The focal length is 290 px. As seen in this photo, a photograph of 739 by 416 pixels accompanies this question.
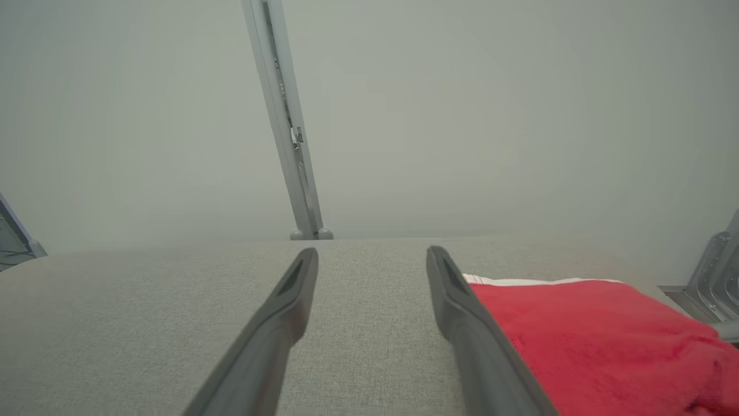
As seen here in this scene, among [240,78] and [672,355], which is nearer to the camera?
[672,355]

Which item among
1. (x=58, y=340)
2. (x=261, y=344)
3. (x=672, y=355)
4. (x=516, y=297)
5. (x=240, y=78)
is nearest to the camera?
(x=261, y=344)

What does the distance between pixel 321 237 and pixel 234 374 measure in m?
0.691

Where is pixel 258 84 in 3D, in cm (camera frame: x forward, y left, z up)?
(59.1, 23.0, 25.7)

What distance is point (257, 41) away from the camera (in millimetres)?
537

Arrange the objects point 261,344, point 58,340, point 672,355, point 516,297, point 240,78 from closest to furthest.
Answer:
point 261,344
point 672,355
point 516,297
point 58,340
point 240,78

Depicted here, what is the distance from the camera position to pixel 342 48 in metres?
0.549

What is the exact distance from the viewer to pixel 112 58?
1.943 ft

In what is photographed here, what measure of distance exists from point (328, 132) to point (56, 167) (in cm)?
77.0

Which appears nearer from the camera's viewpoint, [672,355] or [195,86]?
[672,355]

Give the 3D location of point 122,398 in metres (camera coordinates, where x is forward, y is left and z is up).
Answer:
(0.224, 0.204, -0.158)

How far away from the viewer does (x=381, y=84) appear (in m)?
0.568

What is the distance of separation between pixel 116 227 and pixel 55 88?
380 mm

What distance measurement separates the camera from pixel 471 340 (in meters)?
0.070

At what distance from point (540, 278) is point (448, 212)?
34.9cm

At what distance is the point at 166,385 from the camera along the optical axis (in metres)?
0.231

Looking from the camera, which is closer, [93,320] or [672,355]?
[672,355]

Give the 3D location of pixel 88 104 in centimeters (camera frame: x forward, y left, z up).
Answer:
(64.4, 66.4, 24.5)

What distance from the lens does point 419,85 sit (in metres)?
0.561

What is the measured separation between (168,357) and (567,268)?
0.446 metres

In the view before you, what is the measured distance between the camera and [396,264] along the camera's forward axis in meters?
0.369

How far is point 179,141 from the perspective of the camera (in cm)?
66.3

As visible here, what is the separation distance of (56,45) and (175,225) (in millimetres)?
480
